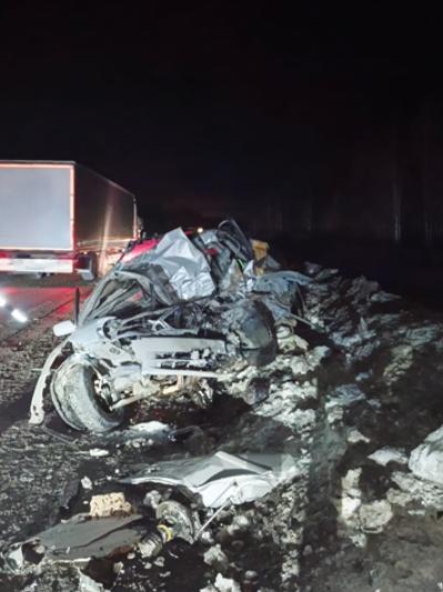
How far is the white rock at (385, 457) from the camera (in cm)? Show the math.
Edges: (367, 458), (407, 455)
True size ≈ 25.0 cm
Apparent size = √((407 − 367)² + (458 − 455)²) = 40 px
Focal length ≈ 580 px
Distance from the camera = focal length × true size / apparent size = 580 × 25.0 / 40 = 362.5 cm
